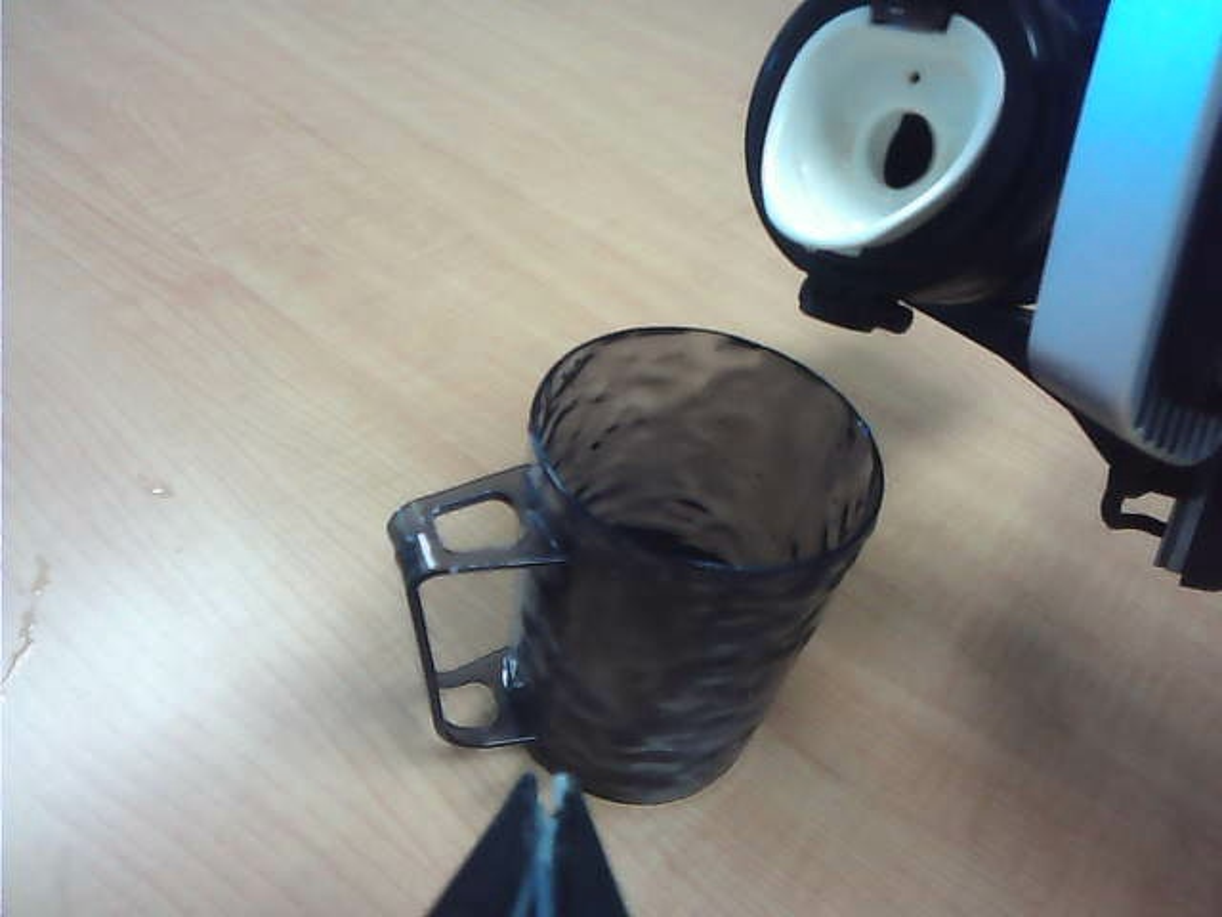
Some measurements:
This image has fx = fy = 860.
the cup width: 7.5 centimeters
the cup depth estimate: 24.1 centimeters
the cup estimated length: 11.6 centimeters
